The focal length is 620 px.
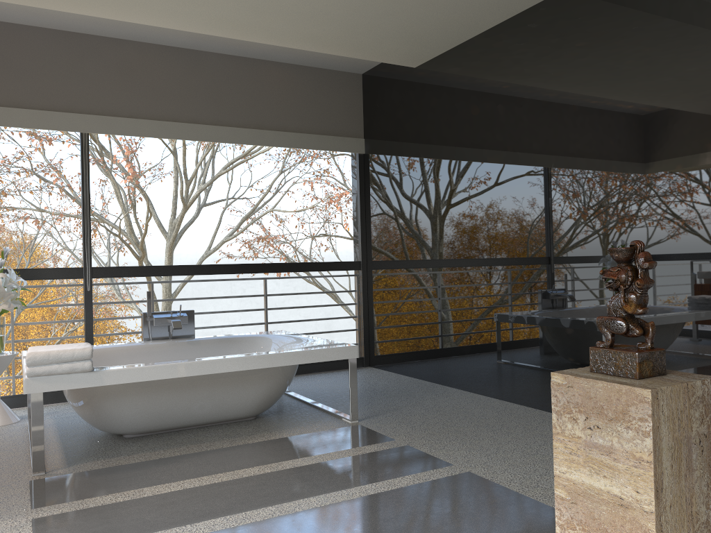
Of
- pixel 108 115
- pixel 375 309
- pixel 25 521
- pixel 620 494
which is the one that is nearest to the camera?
pixel 620 494

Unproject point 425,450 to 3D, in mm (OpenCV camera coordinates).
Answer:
(384, 1048, 3387)

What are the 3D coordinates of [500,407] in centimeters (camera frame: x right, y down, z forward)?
(103, 104, 435)

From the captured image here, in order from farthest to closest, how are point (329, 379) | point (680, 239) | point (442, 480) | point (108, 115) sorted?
point (329, 379) > point (108, 115) > point (680, 239) > point (442, 480)

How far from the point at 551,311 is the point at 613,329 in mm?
2473

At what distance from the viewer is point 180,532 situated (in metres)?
2.41

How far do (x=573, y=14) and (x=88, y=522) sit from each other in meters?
3.89

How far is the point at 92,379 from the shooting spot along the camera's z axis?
3.28 m

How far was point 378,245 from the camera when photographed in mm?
6088

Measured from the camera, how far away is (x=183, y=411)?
383 centimetres

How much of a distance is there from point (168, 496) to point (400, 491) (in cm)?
106

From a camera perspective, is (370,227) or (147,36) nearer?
(147,36)

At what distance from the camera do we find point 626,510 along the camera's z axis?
5.21ft

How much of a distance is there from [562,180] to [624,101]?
627 mm

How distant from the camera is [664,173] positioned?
11.2ft

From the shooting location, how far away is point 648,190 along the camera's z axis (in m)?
3.49

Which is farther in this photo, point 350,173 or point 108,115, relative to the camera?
point 350,173

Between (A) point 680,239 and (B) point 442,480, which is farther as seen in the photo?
(A) point 680,239

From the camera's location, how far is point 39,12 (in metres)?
4.62

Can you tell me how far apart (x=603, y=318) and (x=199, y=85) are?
4.62m

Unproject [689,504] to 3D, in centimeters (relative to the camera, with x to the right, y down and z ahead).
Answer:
(86, 63, 158)

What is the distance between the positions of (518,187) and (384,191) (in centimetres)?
182

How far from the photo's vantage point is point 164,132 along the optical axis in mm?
5328
